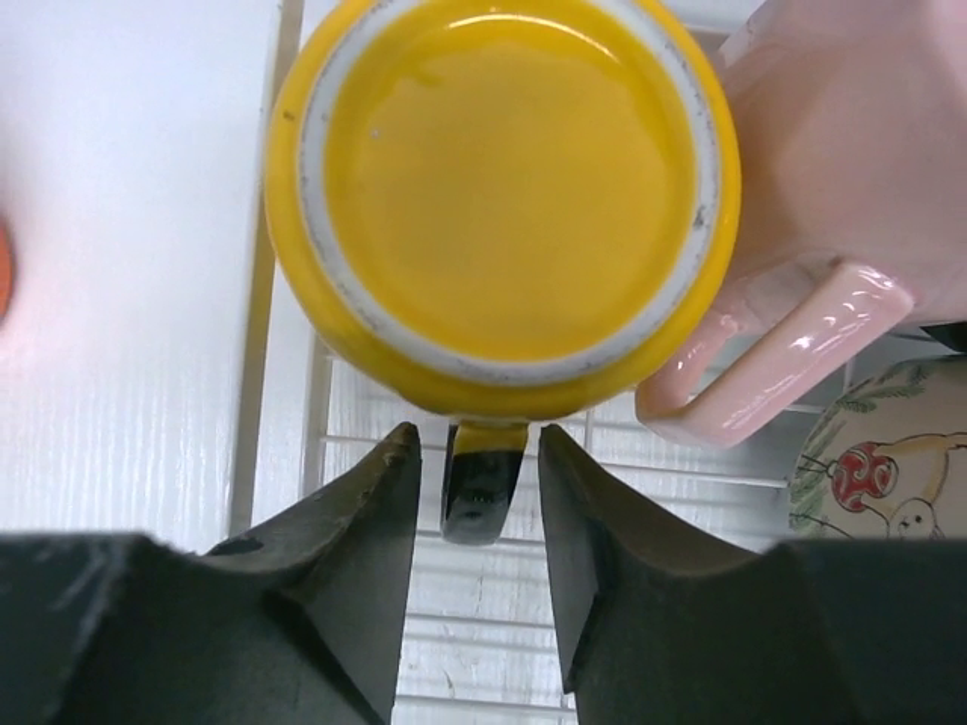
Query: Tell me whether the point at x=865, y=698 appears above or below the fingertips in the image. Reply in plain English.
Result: In the image, the point at x=865, y=698 is below the fingertips.
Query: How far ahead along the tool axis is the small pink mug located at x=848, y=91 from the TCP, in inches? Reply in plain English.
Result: The fingertips would come level with the small pink mug located at x=848, y=91 after a forward move of 0.2 in.
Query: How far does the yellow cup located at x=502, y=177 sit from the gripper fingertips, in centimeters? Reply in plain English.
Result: Measured from the fingertips, the yellow cup located at x=502, y=177 is 7.1 cm away.
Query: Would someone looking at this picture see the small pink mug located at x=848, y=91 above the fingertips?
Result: Yes.
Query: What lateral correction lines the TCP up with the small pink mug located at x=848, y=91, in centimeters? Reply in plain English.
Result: The TCP must translate sideways to align with the small pink mug located at x=848, y=91, by 5.5 cm to the right.
